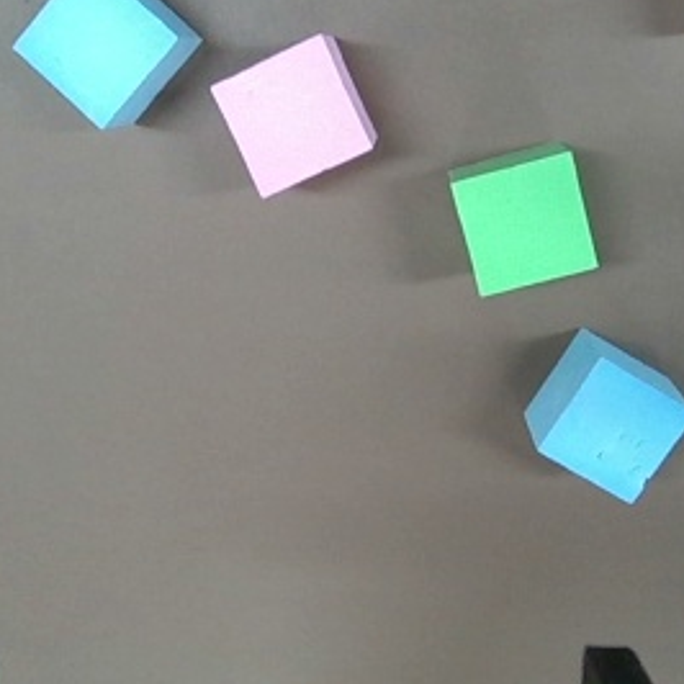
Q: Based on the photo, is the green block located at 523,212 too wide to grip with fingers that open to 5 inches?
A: no
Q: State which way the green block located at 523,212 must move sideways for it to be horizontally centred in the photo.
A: left
